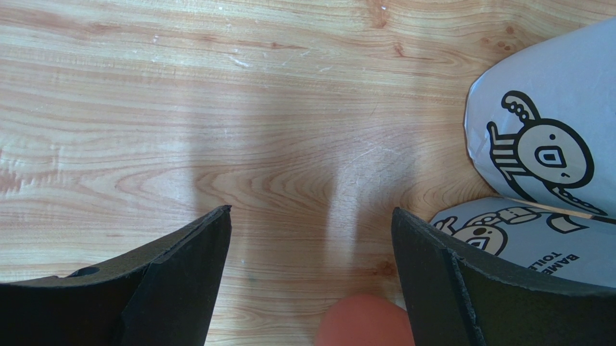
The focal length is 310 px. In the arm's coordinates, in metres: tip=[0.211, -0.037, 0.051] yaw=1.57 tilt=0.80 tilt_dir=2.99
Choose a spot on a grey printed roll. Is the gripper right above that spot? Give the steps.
Grey printed roll: at (540, 119)
Going straight down, the gripper lands at: (299, 200)
Gap right in the picture: about 0.108 m
Gap up in the picture: about 0.047 m
Picture right, in the arm's axes = (cos(yaw), sin(yaw)) = (cos(1.57), sin(1.57)) = (0.001, 1.000)
Picture up, in the arm's axes = (-sin(yaw), cos(yaw)) = (-1.000, 0.001)
Move = gap right * picture right + gap up * picture up = 0.108 * (0.001, 1.000) + 0.047 * (-1.000, 0.001) = (-0.047, 0.108) m
Target = tip + move = (0.211, -0.037) + (-0.047, 0.108) = (0.164, 0.071) m
Distance to move = sqrt((-0.047)^2 + 0.108^2) = 0.118 m
Lined up (within 0.02 m)? 0.118 >= 0.02, so no
